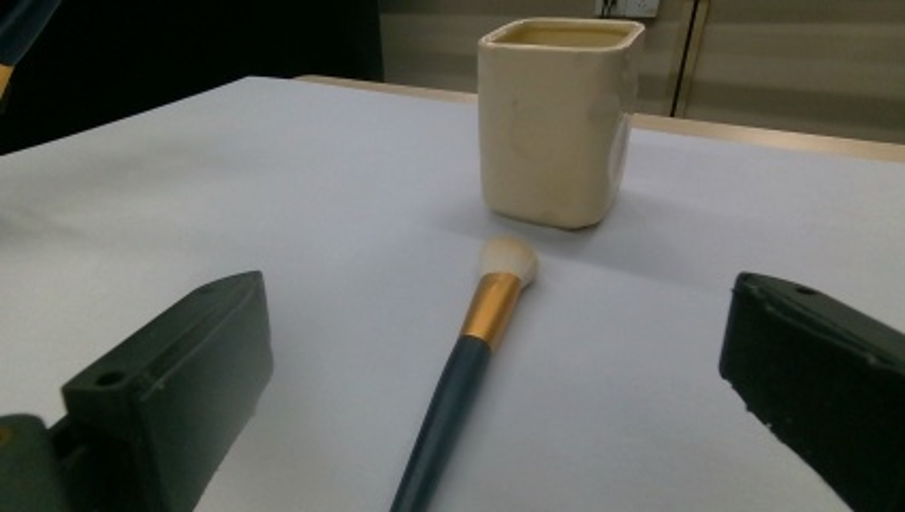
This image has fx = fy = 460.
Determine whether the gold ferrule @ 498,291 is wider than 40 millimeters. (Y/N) N.
